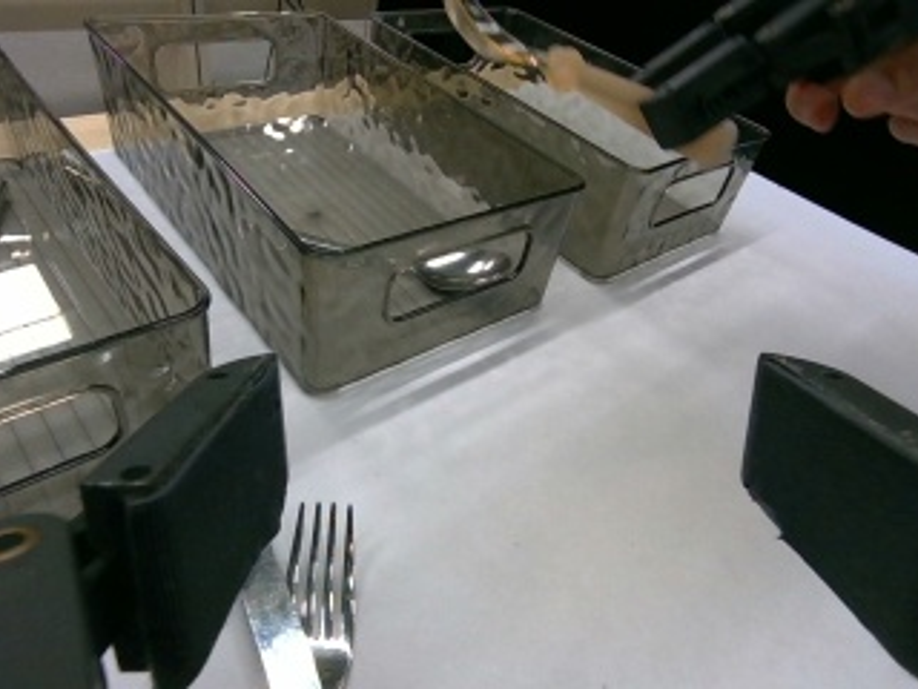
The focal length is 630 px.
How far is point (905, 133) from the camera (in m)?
0.25
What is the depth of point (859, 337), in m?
0.39
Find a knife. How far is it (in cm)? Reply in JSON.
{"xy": [279, 638], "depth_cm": 19.7}
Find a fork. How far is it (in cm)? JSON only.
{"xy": [316, 581], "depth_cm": 21.3}
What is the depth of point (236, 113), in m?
0.44
